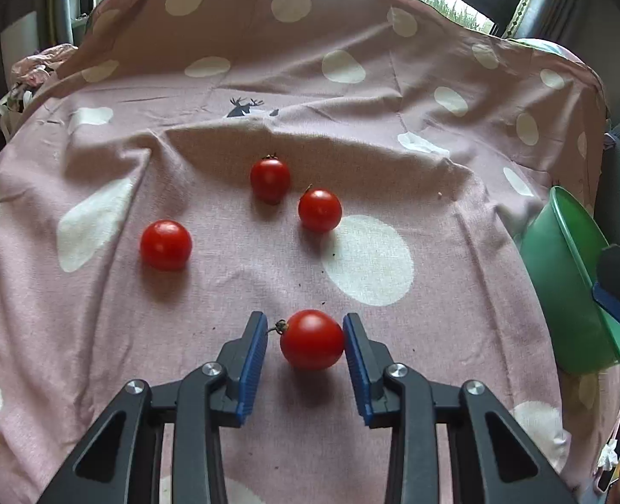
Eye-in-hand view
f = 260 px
From the camera's point of view, which is nearer: the pink spotted cloth located at (393, 166) or the cherry tomato located at (312, 340)? the cherry tomato
What is the distance between the surface at (270, 172) and the pink spotted cloth located at (393, 166), measured point to point? about 99 mm
Given 300 mm, is the surface at (104, 158) nearer the camera than that? (Y/N) Y
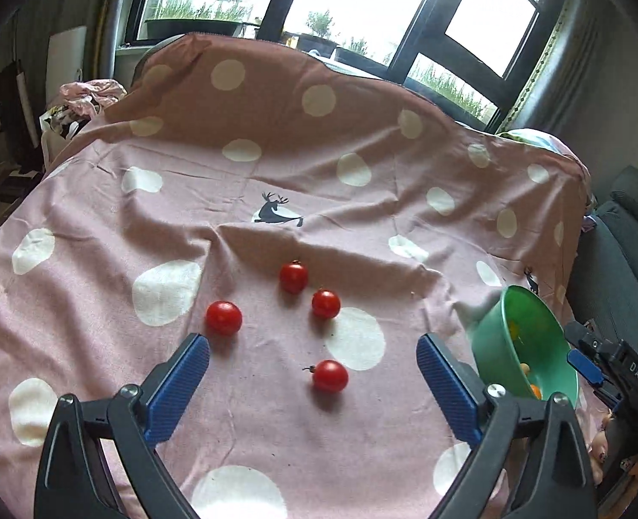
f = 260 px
From the camera's point of view, which is nearer: the pink polka-dot cloth located at (247, 205) or the green bowl located at (500, 342)? the green bowl
What is the distance between the pink polka-dot cloth located at (247, 205) and the green bowl located at (500, 342), measured point to point? about 339 mm
Given 200 mm, is the printed deer located at (274, 209) nearer the camera than that? (Y/N) N
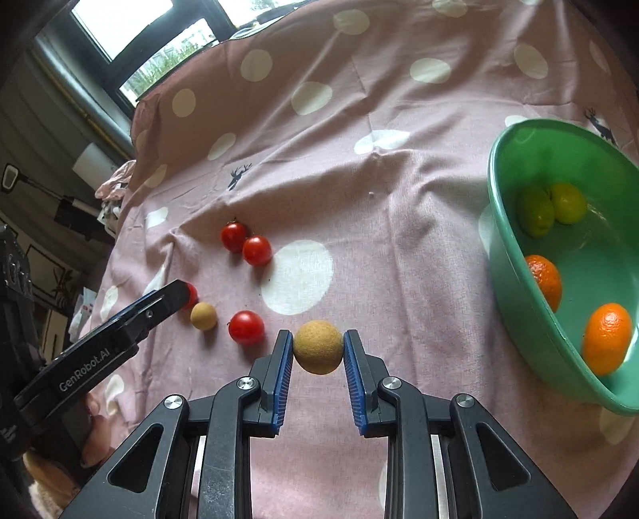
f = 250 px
From the camera's point of view, which is nearer: the surface at (148, 248) or the round tan fruit located at (319, 346)? the round tan fruit located at (319, 346)
What is the distance between the surface at (225, 219) and the round tan fruit located at (319, 346), measured point to point? about 199 mm
Given 100 mm, is the surface at (225, 219) nearer the camera than that? (Y/N) N
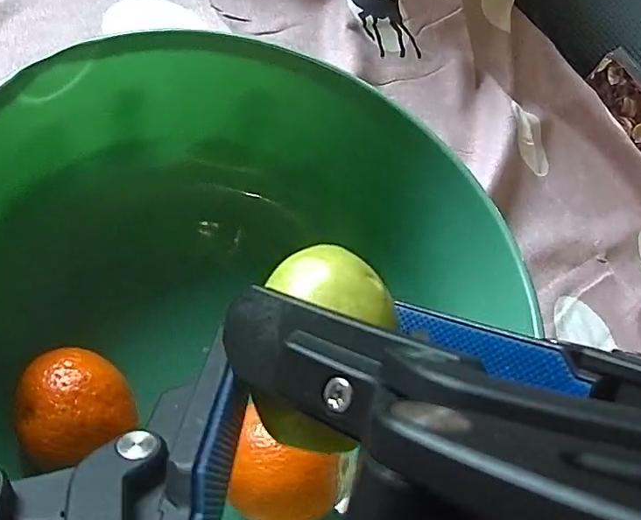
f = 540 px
From the camera's point of view, which is nearer: the snack bag located at (637, 111) or the surface at (380, 125)? the surface at (380, 125)
What is the distance between the surface at (422, 10) and the snack bag located at (637, 111), measured point to point? about 241 mm
Given 50 mm, is the large green fruit located at (331, 286) nearer the camera than that? (Y/N) N
